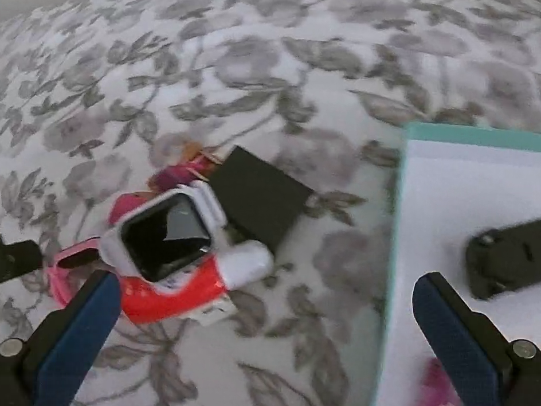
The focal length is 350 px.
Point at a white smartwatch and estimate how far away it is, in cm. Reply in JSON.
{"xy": [176, 227], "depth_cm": 14.5}
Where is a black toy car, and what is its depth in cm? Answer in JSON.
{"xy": [510, 258], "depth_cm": 13.4}
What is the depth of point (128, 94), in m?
0.286
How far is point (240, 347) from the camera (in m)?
0.169
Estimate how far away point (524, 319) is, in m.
0.136
